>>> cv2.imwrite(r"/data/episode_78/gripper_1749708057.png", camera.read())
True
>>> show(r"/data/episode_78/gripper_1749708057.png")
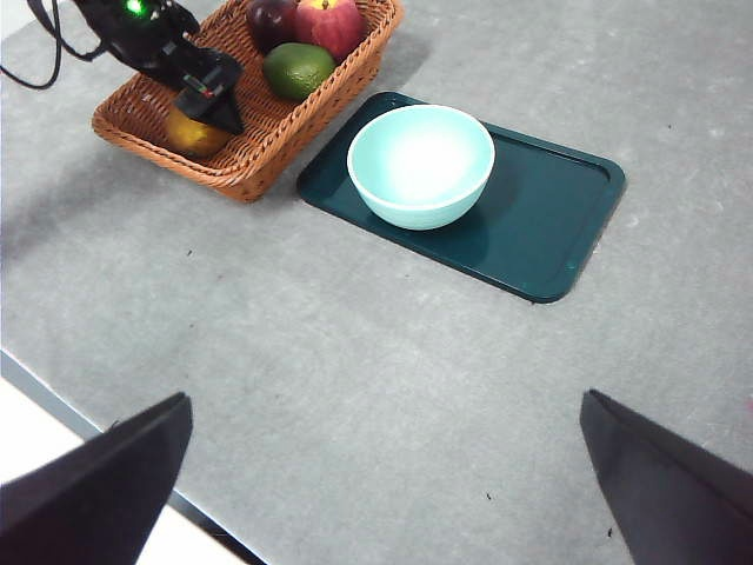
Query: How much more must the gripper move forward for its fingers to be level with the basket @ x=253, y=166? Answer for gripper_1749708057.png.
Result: 34.3 centimetres
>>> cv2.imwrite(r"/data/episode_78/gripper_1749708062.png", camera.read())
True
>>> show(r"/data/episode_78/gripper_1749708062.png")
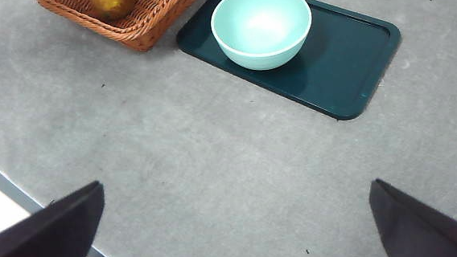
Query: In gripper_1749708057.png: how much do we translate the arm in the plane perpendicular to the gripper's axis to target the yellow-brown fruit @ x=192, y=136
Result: Left 17.9 centimetres; up 1.8 centimetres
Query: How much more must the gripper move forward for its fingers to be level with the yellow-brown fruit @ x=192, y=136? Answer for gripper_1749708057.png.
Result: 40.2 centimetres
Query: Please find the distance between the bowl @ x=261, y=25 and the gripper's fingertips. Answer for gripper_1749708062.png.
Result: 38.5 centimetres
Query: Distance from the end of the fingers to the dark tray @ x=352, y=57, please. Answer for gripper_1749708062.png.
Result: 37.5 centimetres
